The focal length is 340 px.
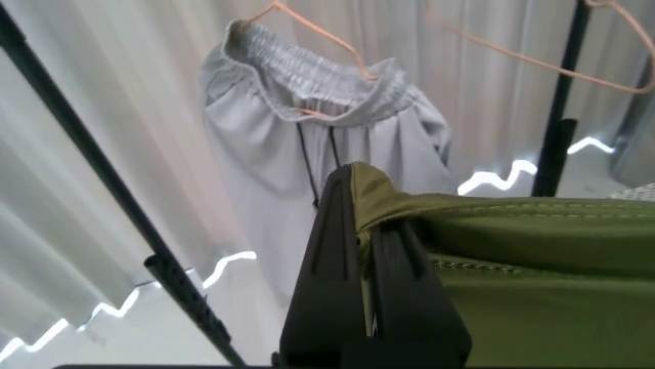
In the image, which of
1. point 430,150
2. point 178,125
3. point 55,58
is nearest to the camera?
point 430,150

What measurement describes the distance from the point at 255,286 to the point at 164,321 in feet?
1.24

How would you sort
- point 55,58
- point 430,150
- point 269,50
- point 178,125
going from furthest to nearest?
1. point 178,125
2. point 55,58
3. point 269,50
4. point 430,150

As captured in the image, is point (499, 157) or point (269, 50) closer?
point (269, 50)

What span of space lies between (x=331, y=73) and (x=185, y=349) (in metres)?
1.20

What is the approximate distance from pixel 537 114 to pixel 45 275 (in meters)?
2.07

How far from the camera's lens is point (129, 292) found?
56.28 inches

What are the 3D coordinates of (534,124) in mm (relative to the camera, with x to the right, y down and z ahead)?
(926, -276, 1448)

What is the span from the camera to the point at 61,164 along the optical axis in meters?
1.05

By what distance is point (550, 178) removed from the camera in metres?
0.64

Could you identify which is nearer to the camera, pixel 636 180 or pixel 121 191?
pixel 121 191

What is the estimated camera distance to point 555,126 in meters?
0.59

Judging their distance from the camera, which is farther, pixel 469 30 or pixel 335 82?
pixel 469 30

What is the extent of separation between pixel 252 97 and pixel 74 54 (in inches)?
29.05

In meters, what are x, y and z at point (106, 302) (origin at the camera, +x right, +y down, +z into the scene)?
(-0.905, 0.481, 1.369)

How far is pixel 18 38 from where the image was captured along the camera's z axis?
12.79 inches

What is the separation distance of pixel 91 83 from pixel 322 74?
2.748 feet

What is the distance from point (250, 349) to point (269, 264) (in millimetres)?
604

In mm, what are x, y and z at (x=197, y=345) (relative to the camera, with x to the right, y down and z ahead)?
(-465, 578, 1203)

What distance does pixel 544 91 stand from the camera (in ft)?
4.43

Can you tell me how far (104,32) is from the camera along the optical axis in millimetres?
851

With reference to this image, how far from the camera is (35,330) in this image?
1.35 meters

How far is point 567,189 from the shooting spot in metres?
1.45
